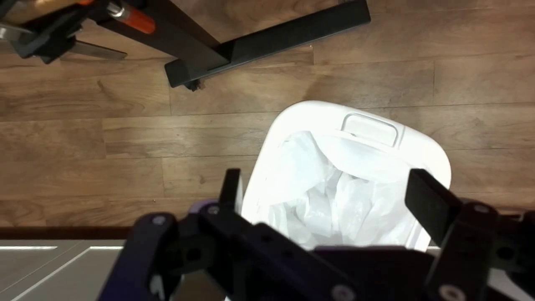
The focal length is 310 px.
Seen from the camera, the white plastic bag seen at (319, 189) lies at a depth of 496 millimeters.
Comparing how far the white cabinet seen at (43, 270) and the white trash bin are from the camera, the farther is the white cabinet.
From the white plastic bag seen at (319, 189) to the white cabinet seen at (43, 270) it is 842 millimeters.
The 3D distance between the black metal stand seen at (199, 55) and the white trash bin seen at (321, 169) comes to 457 millimeters.
